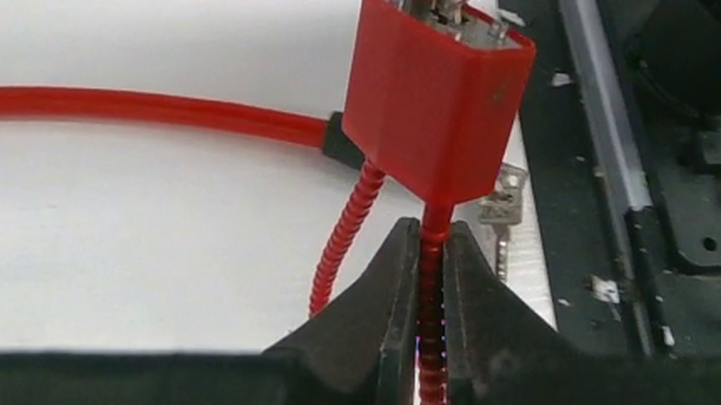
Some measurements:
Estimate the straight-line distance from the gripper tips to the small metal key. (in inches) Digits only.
4.6

